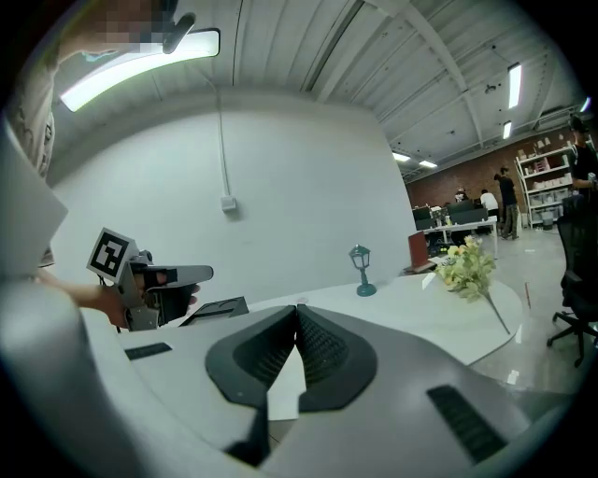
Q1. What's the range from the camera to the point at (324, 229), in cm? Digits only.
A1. 106.4

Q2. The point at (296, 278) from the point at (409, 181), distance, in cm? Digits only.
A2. 602.6

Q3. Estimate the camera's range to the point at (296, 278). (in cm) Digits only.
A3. 94.4

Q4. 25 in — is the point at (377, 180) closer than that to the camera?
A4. Nope.

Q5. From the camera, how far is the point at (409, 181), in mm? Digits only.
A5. 4469

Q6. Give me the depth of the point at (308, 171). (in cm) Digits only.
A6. 107.7

